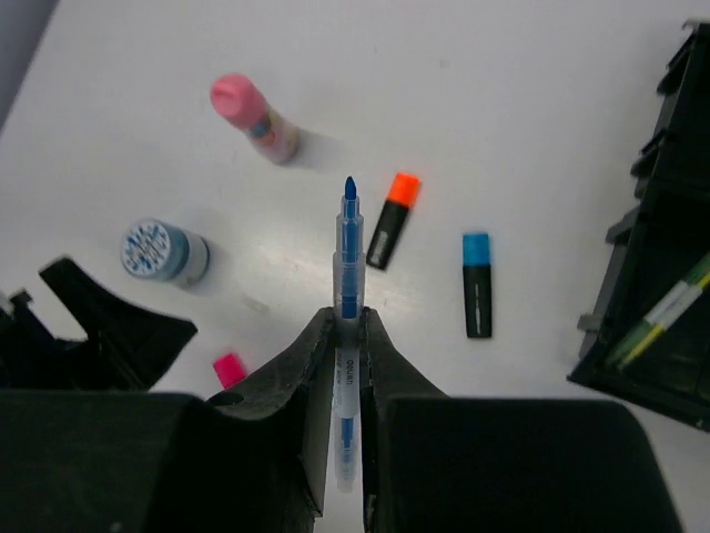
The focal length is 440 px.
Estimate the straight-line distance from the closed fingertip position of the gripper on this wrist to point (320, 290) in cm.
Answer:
33.0

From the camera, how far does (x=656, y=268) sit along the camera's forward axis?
40.8cm

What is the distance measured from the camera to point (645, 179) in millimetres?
405

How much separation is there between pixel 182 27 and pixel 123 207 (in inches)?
9.88

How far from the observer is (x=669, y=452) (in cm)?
38.5

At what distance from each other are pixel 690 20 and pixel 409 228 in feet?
1.11

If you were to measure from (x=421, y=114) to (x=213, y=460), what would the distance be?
0.49 m

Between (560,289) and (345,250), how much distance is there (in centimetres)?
35.7

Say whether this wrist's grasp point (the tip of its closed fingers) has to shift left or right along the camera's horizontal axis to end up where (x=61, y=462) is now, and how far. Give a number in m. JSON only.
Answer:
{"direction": "left", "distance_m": 0.016}

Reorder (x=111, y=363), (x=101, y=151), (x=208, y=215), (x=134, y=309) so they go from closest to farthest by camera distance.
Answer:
(x=111, y=363), (x=134, y=309), (x=208, y=215), (x=101, y=151)

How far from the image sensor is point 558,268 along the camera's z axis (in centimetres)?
42.8

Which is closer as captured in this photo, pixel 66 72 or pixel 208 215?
pixel 208 215

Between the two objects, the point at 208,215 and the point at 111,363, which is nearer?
the point at 111,363

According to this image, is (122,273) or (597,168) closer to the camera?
(597,168)

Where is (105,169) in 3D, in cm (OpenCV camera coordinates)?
(-33.7, -12.2, 56.2)

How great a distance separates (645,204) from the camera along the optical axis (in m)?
0.35

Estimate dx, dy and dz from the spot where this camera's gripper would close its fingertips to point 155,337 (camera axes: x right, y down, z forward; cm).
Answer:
(-14.3, 3.4, 16.0)

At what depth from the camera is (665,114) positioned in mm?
394

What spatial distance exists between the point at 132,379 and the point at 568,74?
0.49 m

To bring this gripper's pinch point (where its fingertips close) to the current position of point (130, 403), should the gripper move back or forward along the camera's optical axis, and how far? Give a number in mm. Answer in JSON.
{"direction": "back", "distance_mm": 115}

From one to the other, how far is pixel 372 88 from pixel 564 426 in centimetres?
51.4

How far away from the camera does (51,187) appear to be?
0.58 metres

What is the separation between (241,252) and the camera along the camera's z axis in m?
0.50

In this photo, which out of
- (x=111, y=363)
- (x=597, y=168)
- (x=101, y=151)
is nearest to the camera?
(x=111, y=363)

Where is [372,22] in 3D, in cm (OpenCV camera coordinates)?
(0.9, -28.5, 51.3)

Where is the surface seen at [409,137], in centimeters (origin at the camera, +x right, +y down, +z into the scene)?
(5.0, -13.9, 48.1)

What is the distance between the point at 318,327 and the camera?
122 mm
